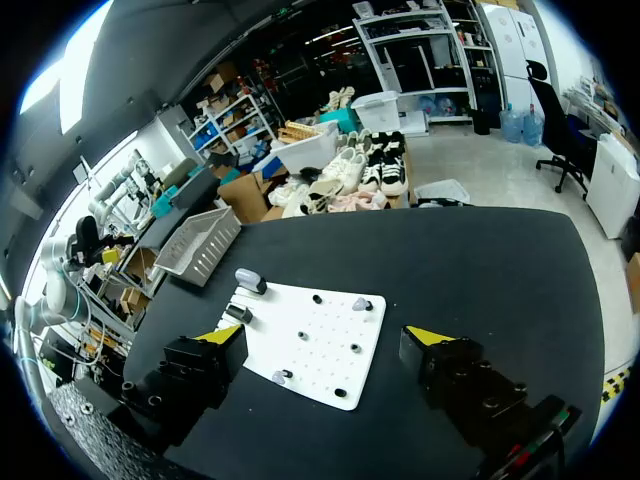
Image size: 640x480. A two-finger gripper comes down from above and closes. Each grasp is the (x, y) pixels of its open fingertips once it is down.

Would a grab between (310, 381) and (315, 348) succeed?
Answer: No

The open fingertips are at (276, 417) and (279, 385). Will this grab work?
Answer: No

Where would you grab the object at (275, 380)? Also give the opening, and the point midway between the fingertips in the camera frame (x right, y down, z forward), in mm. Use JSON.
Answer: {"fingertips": [[283, 394], [287, 362]], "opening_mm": 47, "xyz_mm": [-52, 170, 242]}

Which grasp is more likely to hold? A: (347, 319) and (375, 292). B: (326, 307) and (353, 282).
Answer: A

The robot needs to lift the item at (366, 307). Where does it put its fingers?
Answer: [[345, 308], [382, 303]]

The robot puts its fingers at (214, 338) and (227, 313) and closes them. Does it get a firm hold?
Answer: No

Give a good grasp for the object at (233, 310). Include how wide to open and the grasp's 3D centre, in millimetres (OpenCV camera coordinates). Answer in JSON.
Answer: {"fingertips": [[233, 329], [249, 303]], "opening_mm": 58, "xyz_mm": [-149, 118, 347]}

